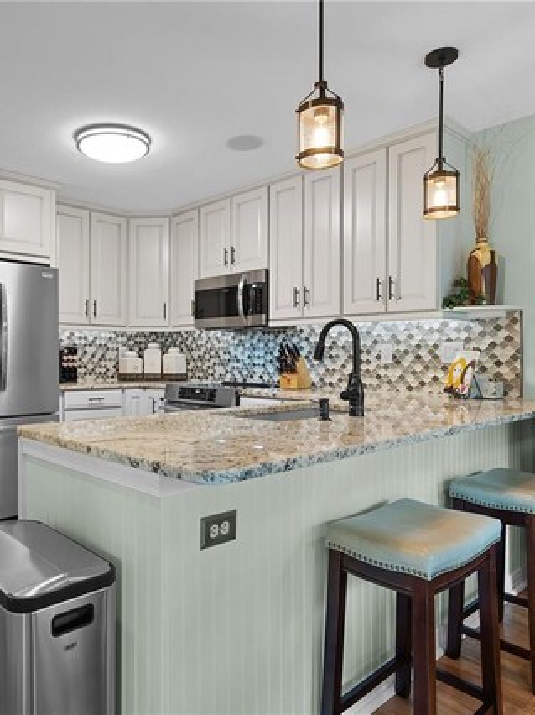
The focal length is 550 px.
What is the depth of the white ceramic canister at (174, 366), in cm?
526.6
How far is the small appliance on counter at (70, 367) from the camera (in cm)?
493.8
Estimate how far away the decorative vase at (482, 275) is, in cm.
305.9
